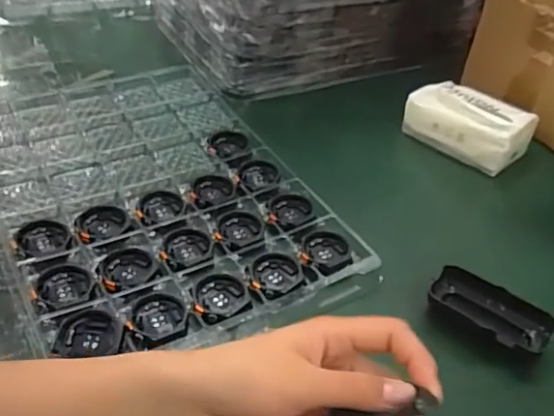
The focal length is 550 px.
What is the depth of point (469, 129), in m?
0.67
